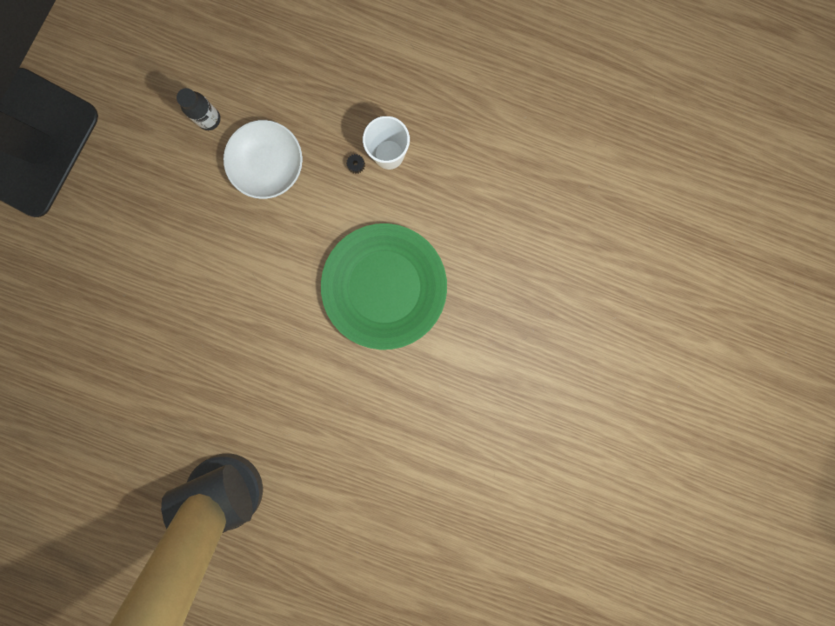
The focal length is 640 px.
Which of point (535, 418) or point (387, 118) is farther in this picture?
point (535, 418)

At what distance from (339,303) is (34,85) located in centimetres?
64.3

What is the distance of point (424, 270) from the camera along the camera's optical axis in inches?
43.17

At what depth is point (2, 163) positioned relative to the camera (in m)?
1.098

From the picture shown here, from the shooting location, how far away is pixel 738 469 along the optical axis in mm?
1103

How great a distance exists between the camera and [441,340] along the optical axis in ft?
3.626

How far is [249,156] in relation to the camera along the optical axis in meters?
1.103

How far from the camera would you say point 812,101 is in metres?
1.106

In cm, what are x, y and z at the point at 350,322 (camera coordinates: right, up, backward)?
(-11.5, -1.6, -109.2)

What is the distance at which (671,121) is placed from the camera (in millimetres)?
1106

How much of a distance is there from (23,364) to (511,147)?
3.020ft

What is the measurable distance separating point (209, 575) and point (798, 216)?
1186 millimetres

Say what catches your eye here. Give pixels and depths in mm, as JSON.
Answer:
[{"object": "bottle", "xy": [198, 109], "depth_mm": 1023}, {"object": "plate", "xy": [384, 286], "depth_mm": 1102}]

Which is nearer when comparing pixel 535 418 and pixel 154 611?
pixel 154 611

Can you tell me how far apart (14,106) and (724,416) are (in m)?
1.329

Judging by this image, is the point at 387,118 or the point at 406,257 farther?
the point at 406,257

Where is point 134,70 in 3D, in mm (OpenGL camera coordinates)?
(-489, 418, -1108)

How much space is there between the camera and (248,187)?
3.584 ft
